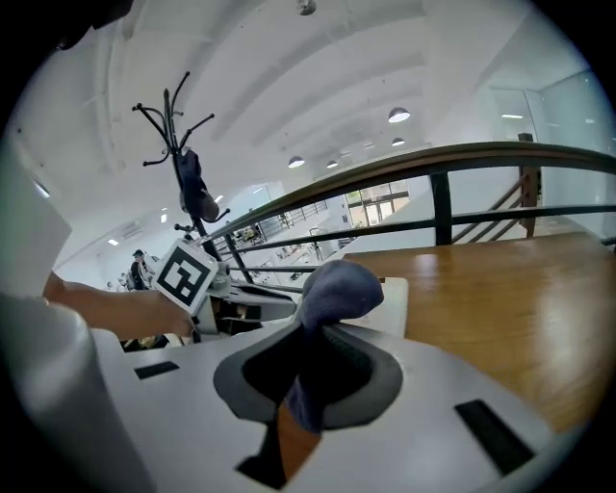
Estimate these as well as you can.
[request] Not the pixel distance, the real one: how far is the spot at (234,301) from the spot at (197,188)? In meters, please. A rough figure will do.
[reply] About 0.54 m
[request] How far would I have to move to get from the spot at (319,186) to the spot at (437,228) in a straight line? In meters, please. A rough figure will do.
[reply] About 0.45 m
[request] Give a pixel on any cloth, and its distance along the optical axis in meters.
[reply] (336,288), 0.11 m
